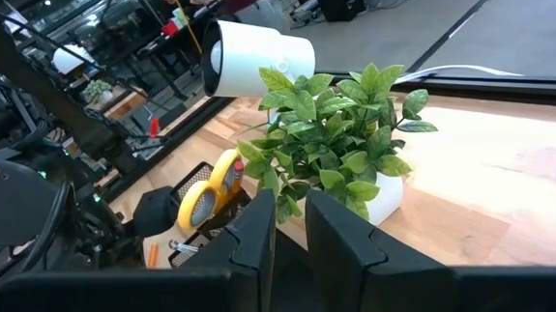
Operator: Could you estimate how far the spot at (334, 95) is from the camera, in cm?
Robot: 22.0 centimetres
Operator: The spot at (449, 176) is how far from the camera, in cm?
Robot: 30.8 centimetres
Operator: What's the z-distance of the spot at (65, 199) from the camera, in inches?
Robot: 11.0 inches
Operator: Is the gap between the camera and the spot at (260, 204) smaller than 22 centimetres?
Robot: yep
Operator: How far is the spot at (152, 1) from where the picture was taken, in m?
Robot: 3.899 metres
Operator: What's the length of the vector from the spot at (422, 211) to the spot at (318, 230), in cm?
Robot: 23.9 centimetres
